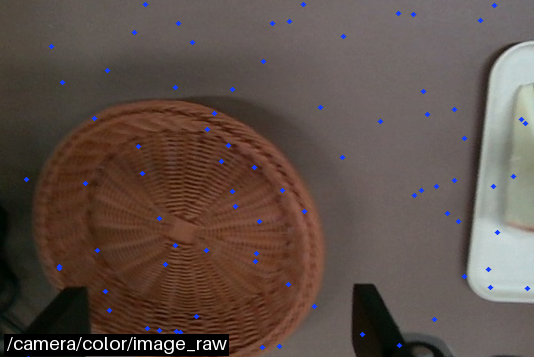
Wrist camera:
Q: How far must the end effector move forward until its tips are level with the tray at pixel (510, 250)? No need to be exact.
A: The tray at pixel (510, 250): 0.28 m.
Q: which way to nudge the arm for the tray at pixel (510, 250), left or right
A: Right, no doubt.
